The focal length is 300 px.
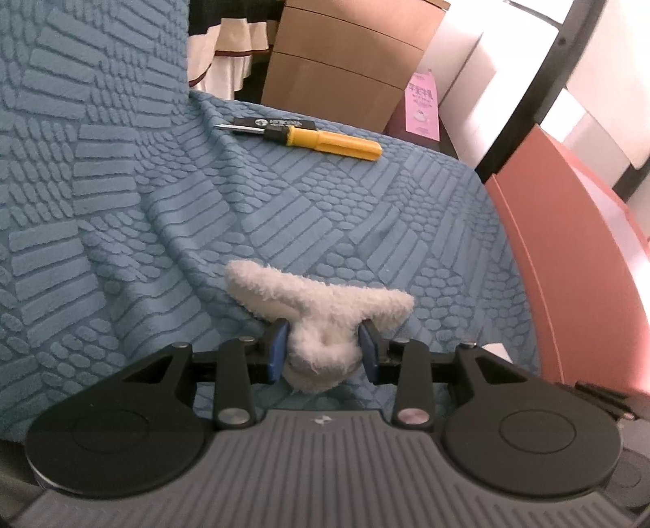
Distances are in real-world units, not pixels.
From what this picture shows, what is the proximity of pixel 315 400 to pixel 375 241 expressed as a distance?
0.427ft

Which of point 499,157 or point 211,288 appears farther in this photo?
point 499,157

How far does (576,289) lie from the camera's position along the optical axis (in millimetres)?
190

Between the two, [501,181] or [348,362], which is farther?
[501,181]

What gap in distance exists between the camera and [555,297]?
21.2 centimetres

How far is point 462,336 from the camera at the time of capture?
20.5cm

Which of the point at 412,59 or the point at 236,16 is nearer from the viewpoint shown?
the point at 236,16

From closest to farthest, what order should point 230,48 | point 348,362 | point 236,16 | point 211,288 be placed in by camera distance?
point 348,362, point 211,288, point 236,16, point 230,48

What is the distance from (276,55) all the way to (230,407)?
0.890 metres

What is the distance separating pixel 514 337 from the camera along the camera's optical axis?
0.217m

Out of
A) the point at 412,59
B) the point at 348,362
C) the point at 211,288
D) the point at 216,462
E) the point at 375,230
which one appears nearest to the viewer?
the point at 216,462

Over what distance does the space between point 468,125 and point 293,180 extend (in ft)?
3.442

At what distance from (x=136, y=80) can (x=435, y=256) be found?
28.8 centimetres

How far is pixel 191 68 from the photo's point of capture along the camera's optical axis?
0.321 m

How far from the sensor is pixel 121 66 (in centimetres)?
14.9

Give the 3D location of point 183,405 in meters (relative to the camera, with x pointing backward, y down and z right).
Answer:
(-0.058, 0.036, -0.033)

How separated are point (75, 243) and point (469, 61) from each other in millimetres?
1413

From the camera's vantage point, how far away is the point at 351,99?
84.0cm

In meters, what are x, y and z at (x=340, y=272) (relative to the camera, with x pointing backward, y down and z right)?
(-0.208, 0.014, 0.010)

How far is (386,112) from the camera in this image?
87.1cm

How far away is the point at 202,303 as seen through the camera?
16.5 cm

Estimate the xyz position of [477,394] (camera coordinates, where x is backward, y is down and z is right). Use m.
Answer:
(-0.063, 0.036, 0.038)

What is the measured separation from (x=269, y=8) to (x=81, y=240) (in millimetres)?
786
